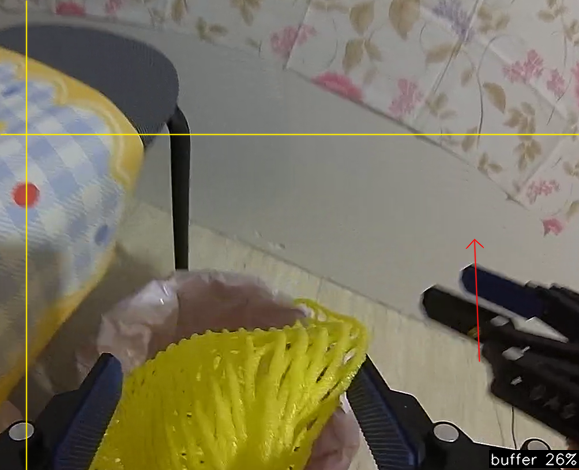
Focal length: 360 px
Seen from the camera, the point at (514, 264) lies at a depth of 0.651 metres.
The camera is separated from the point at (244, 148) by 0.627 metres.
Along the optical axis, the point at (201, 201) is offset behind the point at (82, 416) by 0.671 metres.
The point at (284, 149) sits 0.611 metres from the camera.
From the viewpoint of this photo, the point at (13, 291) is 0.148 metres away.
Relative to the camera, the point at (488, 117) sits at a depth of 0.481 metres.
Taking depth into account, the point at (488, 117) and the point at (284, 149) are 0.354 metres apart.
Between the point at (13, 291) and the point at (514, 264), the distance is 0.810 metres.
